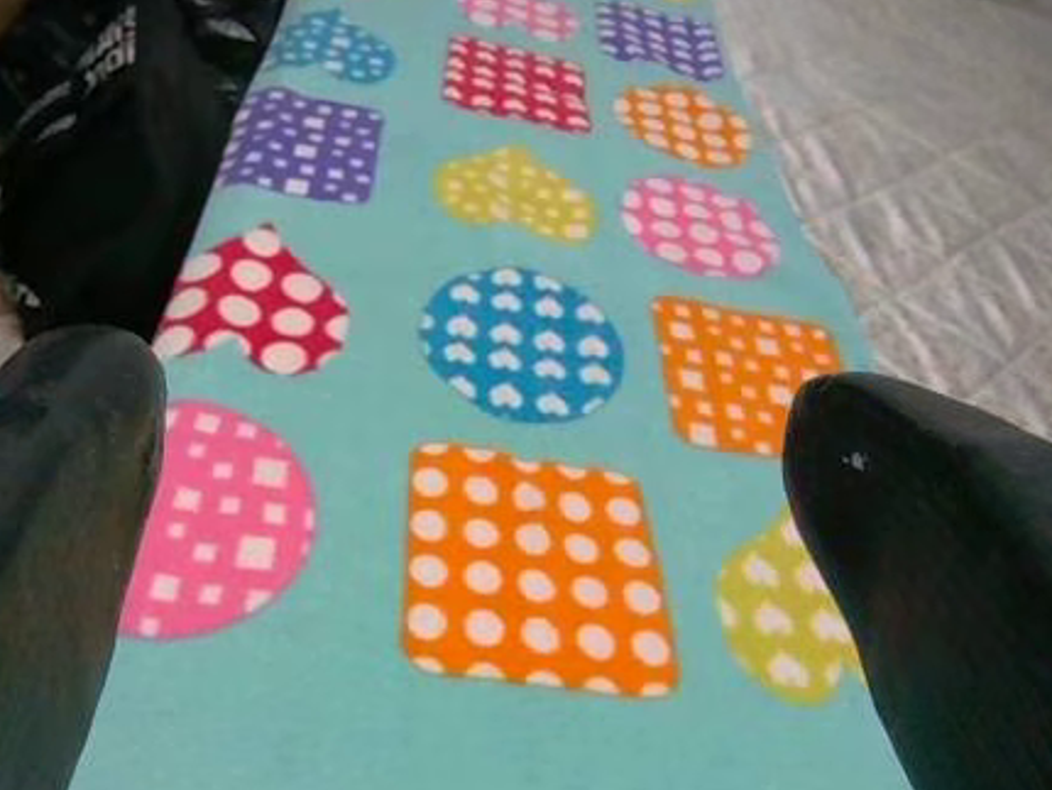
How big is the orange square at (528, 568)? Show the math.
Real size ≈ 13.6 cm
Endpoints: (407, 555), (662, 584)
Size in the image = √((662 − 407)² + (584 − 555)²) = 257 px
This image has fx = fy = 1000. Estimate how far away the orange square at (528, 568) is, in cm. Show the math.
Distance from the camera = focal length × real size / size in the image = 1000 × 13.6 / 257 = 52.9 cm
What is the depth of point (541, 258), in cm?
71.6
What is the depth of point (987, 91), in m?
1.158
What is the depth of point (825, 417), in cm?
9.6
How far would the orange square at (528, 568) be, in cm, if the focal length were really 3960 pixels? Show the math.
Distance from the camera = focal length × real size / size in the image = 3960 × 13.6 / 257 = 209.6 cm
